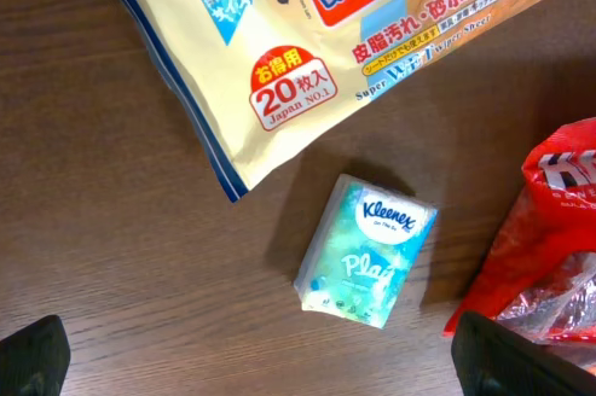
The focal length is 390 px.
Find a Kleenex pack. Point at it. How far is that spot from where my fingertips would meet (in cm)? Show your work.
Where the fingertips would meet: at (259, 335), depth ≈ 9.5 cm
Kleenex pack: at (370, 250), depth ≈ 20.6 cm
Ahead = object depth - fingertip depth = 20.6 - 9.5 = 11.1 cm
Right of the fingertips ≈ 5.7 cm
Down from the fingertips ≈ -0.5 cm
Distance = √(ahead² + right² + down²) = √(11.1² + 5.7² + (-0.5)²) = 12.5 cm
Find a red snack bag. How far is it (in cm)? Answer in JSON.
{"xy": [570, 231], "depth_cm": 19.5}
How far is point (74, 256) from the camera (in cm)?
21.9
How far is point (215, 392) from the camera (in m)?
0.25
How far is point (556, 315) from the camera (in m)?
0.21
